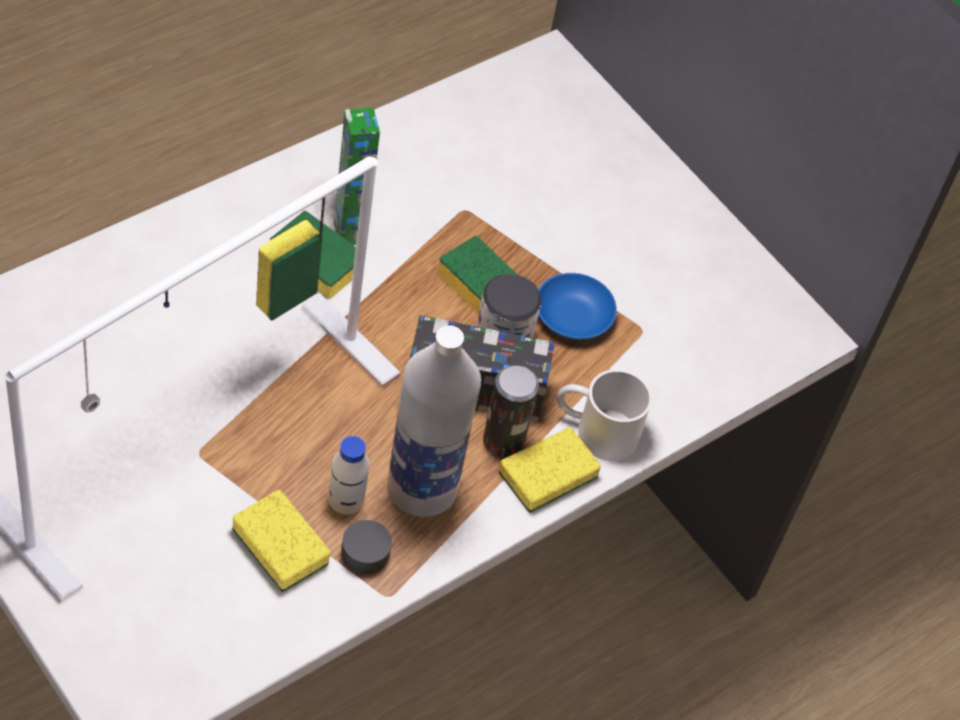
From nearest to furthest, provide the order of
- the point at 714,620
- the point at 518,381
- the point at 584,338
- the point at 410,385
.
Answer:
1. the point at 410,385
2. the point at 518,381
3. the point at 584,338
4. the point at 714,620

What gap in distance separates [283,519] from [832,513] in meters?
1.27

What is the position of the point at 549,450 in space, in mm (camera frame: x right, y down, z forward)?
(86, 112, 2480)

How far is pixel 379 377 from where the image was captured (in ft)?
8.31

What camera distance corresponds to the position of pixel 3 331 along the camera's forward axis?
251.8 cm

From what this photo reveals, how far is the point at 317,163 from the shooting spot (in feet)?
9.00

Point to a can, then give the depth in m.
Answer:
(510,411), 2.410 m

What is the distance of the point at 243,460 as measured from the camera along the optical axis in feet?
8.04

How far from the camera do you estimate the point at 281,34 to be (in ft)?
12.56

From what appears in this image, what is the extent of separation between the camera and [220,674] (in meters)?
2.28

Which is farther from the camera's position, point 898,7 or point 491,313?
point 491,313

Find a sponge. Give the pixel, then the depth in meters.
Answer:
(549, 469), 2.463 meters

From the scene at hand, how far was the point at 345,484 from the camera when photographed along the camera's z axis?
7.770 ft

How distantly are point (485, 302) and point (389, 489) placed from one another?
26.6 centimetres

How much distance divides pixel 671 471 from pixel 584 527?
17.0 cm

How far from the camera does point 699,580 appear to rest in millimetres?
3231

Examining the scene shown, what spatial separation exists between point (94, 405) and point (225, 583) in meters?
0.28

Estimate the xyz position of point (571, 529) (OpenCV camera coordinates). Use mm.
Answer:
(149, 276, 3258)

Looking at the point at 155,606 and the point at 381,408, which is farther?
the point at 381,408
